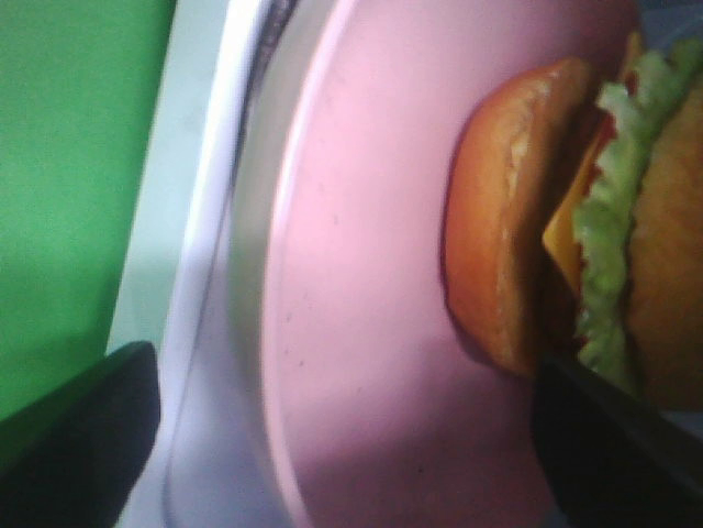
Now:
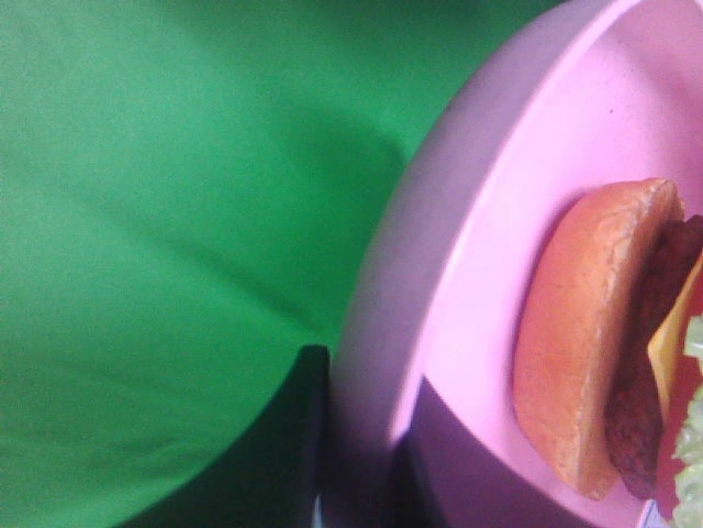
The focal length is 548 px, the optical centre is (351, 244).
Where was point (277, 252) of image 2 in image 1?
out of view
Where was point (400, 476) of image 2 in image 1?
on the gripper
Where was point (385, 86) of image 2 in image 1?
out of view
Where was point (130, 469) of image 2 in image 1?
out of view
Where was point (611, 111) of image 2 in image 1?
out of view
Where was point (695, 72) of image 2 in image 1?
out of view
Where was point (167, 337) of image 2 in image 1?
out of view
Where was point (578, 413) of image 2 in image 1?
moved
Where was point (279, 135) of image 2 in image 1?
out of view
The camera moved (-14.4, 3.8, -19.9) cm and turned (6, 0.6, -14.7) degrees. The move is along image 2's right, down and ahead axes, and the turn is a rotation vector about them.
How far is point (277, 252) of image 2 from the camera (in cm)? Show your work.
Same point in image 1: out of view, so can't triangulate
Depth by eye ≈ 25.6 cm
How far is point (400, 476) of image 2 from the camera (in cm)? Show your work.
Same point in image 1: it moves with the camera, so can't triangulate
Depth by eye ≈ 8.6 cm
